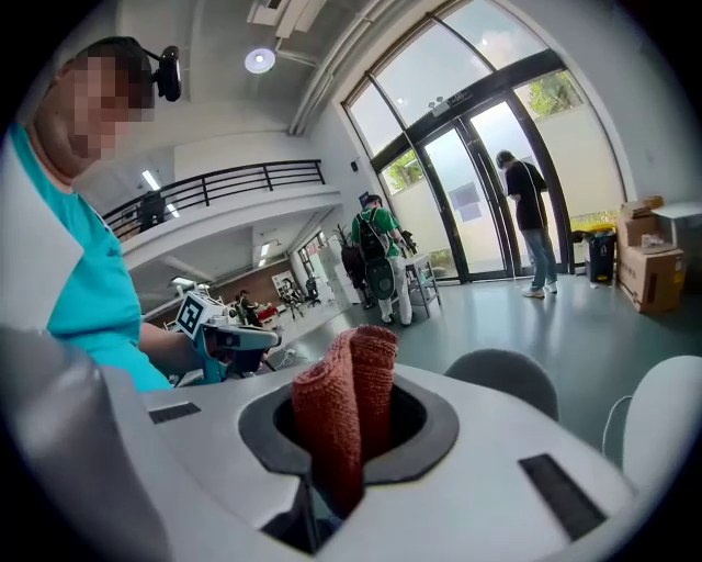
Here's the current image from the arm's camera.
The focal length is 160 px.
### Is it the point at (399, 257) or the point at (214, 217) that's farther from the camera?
point at (214, 217)

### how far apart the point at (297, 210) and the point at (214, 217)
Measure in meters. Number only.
1.52

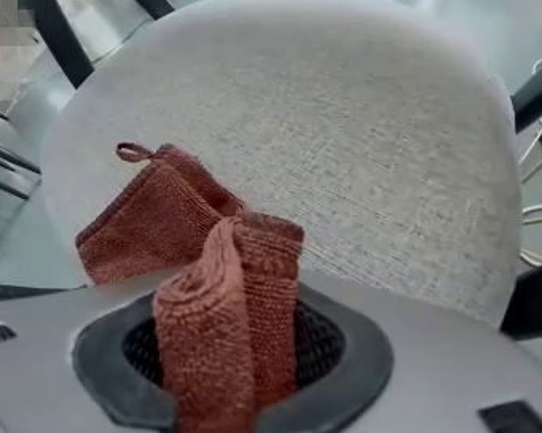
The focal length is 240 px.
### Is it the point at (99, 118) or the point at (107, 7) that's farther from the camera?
point at (107, 7)

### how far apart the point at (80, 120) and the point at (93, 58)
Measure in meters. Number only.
1.53

